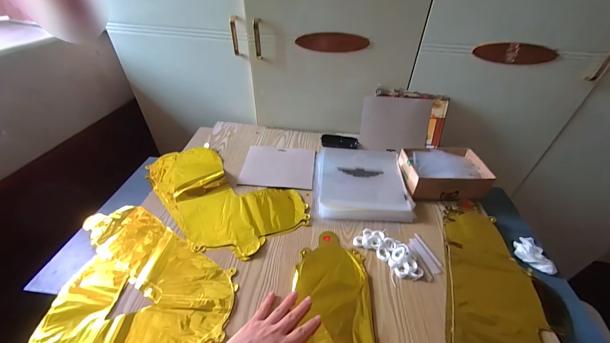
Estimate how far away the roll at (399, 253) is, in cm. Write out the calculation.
Edges: (391, 253), (411, 253)
True size ≈ 3.8 cm
Size in pixels = 411 − 391 = 20 px
Focal length ≈ 260 px
Depth = focal length × true size / size in pixels = 260 × 3.8 / 20 = 49.4 cm
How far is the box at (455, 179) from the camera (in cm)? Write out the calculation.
Edges: (402, 175), (492, 172)
True size ≈ 22.5 cm
Size in pixels = √((492 − 402)² + (175 − 172)²) = 90 px
Depth = focal length × true size / size in pixels = 260 × 22.5 / 90 = 65.0 cm
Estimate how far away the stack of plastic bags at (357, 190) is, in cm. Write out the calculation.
Edges: (317, 202), (414, 203)
True size ≈ 24.5 cm
Size in pixels = √((414 − 317)² + (203 − 202)²) = 97 px
Depth = focal length × true size / size in pixels = 260 × 24.5 / 97 = 65.7 cm
